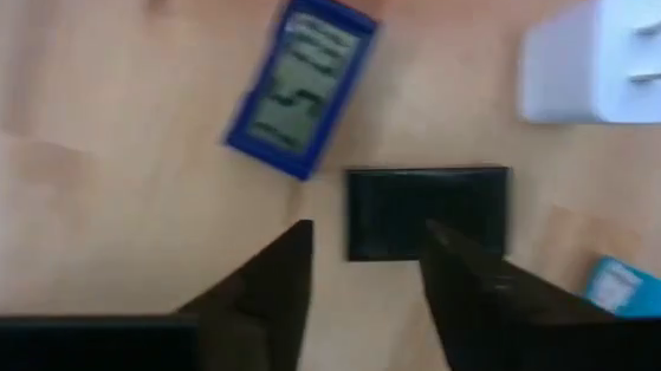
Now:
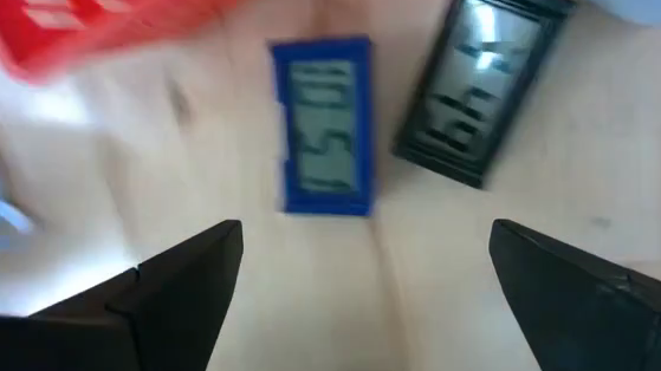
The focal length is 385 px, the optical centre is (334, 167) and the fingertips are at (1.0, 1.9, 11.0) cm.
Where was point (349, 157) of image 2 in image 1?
[311, 121]
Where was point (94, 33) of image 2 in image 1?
out of view
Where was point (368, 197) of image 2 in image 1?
[312, 163]
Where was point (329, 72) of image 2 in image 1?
[329, 37]
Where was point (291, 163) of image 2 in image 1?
[253, 101]
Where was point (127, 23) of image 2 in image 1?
out of view
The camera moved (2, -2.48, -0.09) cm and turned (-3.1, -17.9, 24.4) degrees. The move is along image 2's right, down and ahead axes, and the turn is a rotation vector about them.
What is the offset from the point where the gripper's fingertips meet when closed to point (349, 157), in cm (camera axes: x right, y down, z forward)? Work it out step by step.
In image 1: (311, 121)
Lens distortion: small
Corrected for the turn = (311, 121) rotated by (3.1, 17.9, -24.4) degrees = (408, 87)
Disparity in y = 87 - 157 = -70 px
Pixels from centre = 87 - 167 = -80 px
Depth = (focal length * move down - pixels from centre * move ahead) / disparity = (385 * (-2.48) - (-80) * (-0.09)) / (-70) = (-954.8 - 7.2) / (-70) = -962 / (-70) = 13.7 cm
Right of the camera = (x - centre x) * depth / focal length = (349 - 334) * 13.7 / 385 = 0.5 cm
Down from the camera = (y - centre y) * depth / focal length = (157 - 167) * 13.7 / 385 = -0.4 cm
Offset = (right, down, depth) - fingertips = (0.5, -0.4, 13.7) - (1.0, 1.9, 11.0) = (-0.5, -2.3, 2.7) cm
Between the fingers? no
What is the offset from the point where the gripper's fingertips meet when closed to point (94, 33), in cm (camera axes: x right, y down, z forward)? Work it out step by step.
In image 1: out of view, so can't triangulate
Depth ~ 9.6 cm
Right of the camera = (x - centre x) * depth / focal length = (94 - 334) * 9.6 / 385 = -6.0 cm
Down from the camera = (y - centre y) * depth / focal length = (33 - 167) * 9.6 / 385 = -3.3 cm
Offset = (right, down, depth) - fingertips = (-6.0, -3.3, 9.6) - (1.0, 1.9, 11.0) = (-7.0, -5.2, -1.4) cm
Between the fingers? no
